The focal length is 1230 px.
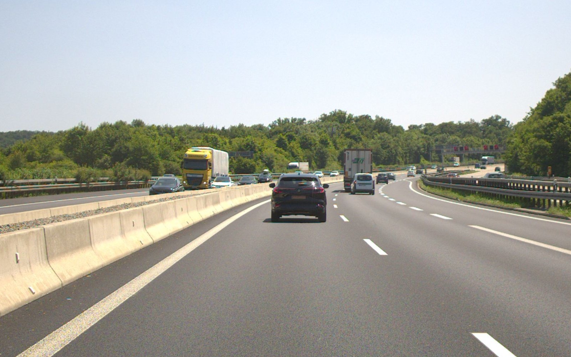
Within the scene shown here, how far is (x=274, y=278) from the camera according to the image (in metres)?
18.1

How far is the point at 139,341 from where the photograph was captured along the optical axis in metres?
11.3

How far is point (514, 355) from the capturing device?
10533 mm

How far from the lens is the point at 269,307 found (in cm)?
1426

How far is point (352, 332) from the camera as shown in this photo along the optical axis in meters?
12.2

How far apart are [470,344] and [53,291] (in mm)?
6050

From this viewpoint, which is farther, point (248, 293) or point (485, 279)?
point (485, 279)

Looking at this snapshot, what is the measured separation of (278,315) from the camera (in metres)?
13.5

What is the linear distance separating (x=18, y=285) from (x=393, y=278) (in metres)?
6.40

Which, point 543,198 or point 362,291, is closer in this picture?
point 362,291

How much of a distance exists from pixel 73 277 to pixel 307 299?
11.8 feet

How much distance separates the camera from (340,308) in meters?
14.4

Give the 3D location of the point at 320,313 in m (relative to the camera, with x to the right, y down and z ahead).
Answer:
(0.39, 1.48, 13.60)

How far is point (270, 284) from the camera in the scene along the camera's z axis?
56.6ft

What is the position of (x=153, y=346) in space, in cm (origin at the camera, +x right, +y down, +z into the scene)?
(-117, 148, 1092)

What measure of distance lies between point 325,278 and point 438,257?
18.2 ft

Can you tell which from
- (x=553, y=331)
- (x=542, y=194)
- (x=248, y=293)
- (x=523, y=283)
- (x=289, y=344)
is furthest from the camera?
(x=542, y=194)

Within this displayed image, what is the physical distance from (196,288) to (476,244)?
1220 centimetres

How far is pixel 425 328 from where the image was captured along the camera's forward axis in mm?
12523

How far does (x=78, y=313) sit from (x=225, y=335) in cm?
237

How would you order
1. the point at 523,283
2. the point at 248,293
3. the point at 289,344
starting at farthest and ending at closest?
1. the point at 523,283
2. the point at 248,293
3. the point at 289,344

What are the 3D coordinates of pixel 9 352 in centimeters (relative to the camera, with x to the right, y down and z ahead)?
(-238, 149, 1063)
